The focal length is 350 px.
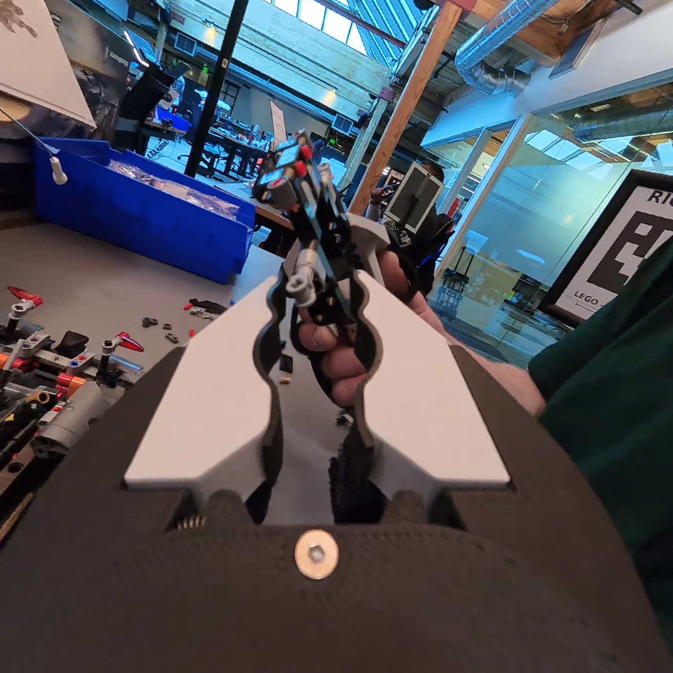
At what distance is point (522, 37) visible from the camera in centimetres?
341.4

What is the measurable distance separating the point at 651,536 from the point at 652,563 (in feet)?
0.055

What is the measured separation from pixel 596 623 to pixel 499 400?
38mm

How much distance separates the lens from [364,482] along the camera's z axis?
8.67 inches

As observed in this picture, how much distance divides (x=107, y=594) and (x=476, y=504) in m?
0.056

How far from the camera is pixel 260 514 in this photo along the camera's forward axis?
242 mm

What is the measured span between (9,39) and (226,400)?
35.2 cm

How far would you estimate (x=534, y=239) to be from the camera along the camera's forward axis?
3625 mm

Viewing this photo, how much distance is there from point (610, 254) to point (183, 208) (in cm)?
79.0

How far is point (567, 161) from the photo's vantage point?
3.479 meters

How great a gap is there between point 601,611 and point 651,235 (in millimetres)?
847

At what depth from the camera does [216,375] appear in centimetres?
8.3

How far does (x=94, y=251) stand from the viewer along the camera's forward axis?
43.7 cm

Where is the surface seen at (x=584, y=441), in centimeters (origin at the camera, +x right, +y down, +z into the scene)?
(22.0, 9.1, 33.5)

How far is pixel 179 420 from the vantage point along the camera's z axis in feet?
0.239

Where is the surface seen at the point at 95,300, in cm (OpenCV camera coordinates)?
(-25.7, -4.0, 35.4)

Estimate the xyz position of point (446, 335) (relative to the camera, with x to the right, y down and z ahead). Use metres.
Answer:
(0.095, -0.003, 0.318)

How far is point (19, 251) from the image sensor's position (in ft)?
1.196
